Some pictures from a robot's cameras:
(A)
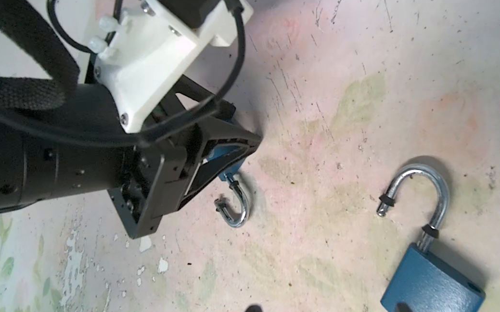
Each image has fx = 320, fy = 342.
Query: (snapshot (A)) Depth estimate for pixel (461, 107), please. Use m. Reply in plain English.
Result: It's roughly 0.168m from the lens.
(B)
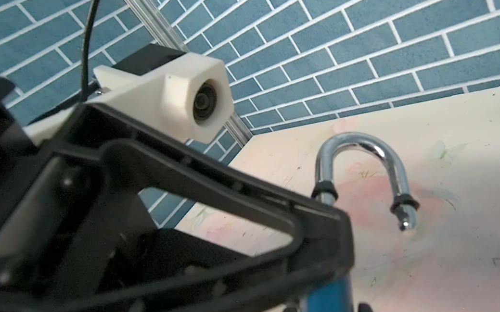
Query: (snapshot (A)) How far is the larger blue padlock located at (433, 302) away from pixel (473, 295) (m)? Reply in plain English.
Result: Estimated: 0.021m.
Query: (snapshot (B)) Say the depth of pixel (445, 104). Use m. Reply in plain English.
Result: 0.407m from the camera.
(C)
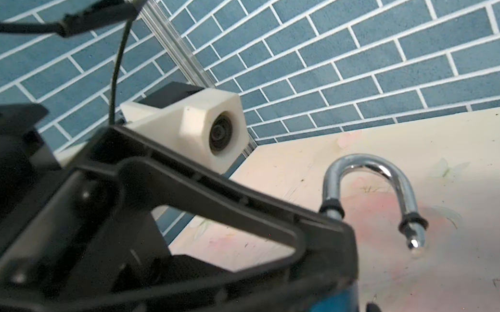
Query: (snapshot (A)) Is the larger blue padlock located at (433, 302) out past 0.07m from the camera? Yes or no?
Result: yes
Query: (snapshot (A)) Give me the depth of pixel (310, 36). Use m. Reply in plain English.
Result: It's roughly 0.242m from the lens.
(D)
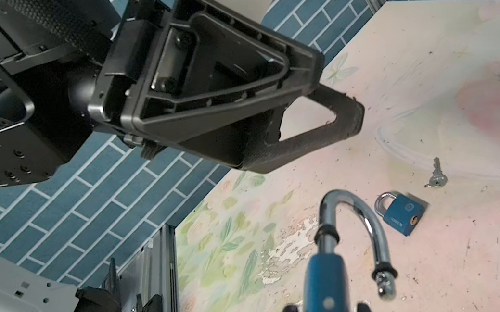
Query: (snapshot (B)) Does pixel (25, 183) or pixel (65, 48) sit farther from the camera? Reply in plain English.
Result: Pixel (65, 48) lies farther out.
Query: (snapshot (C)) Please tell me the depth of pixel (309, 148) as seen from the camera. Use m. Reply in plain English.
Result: Close to 0.641m.
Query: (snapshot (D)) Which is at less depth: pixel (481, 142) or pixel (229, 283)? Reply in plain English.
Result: Should be pixel (481, 142).
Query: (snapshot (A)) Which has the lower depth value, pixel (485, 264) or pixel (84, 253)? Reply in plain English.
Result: That's pixel (485, 264).
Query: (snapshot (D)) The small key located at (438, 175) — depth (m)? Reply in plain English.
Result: About 0.349m from the camera.
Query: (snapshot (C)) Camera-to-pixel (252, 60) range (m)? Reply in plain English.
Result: Looks like 0.671m.
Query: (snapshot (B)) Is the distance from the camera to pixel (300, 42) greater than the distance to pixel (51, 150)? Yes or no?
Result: yes
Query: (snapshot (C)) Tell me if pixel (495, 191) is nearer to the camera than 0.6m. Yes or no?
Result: yes
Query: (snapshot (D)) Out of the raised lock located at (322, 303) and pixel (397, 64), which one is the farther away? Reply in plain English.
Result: I'd go with pixel (397, 64).
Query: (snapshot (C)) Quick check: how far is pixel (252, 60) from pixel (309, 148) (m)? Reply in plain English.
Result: I'd say 0.206m.
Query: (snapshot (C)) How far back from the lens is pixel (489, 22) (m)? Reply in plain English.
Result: Maybe 0.327m.
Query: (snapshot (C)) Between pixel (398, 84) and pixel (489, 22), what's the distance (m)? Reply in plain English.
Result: roughly 0.156m
